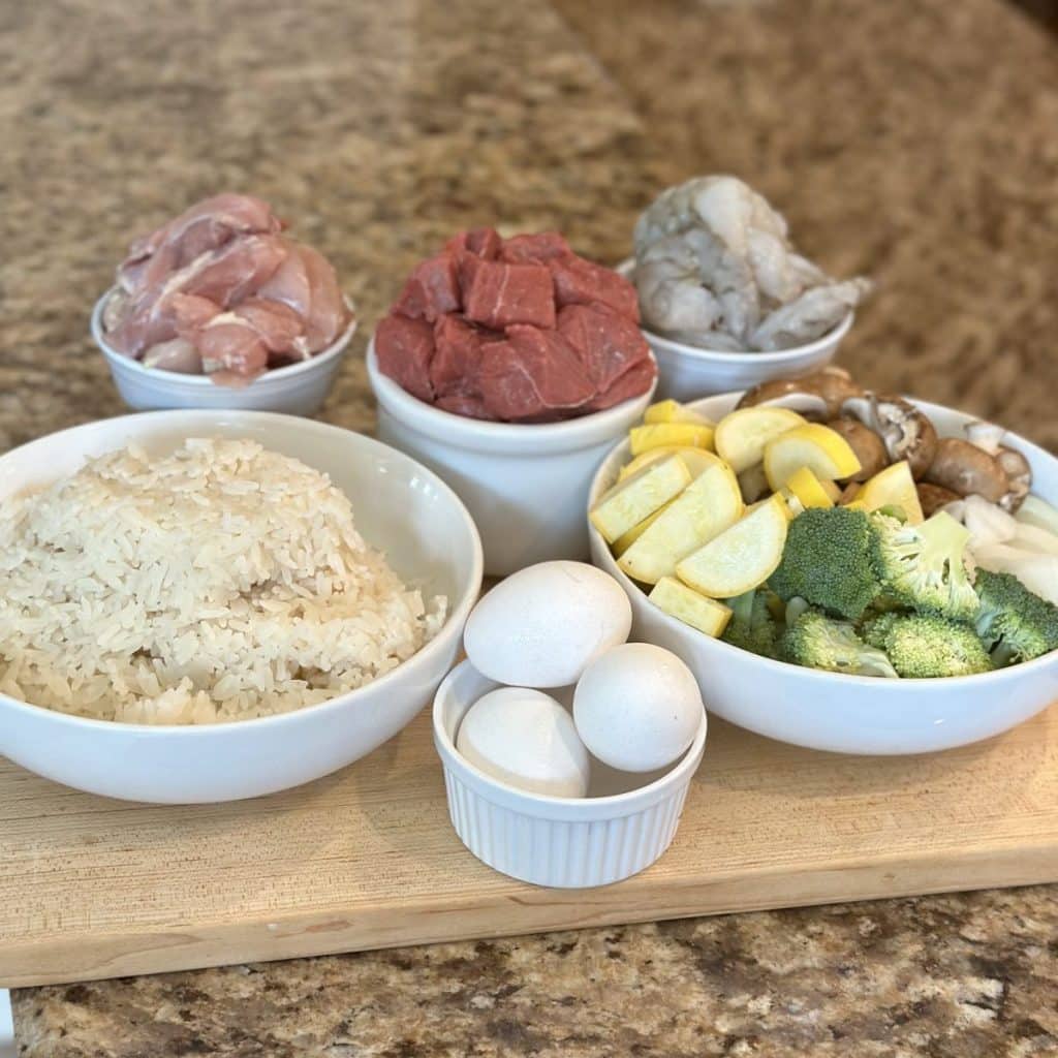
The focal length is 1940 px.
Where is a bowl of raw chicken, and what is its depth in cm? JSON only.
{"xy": [224, 315], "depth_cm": 83.2}
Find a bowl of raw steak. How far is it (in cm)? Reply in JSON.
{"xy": [514, 384], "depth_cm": 79.4}
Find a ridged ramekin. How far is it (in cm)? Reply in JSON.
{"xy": [555, 820], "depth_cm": 68.0}
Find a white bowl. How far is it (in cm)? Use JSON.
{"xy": [509, 470], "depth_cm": 81.2}
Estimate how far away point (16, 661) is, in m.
0.711
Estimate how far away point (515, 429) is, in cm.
79.5
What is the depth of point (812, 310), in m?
0.870
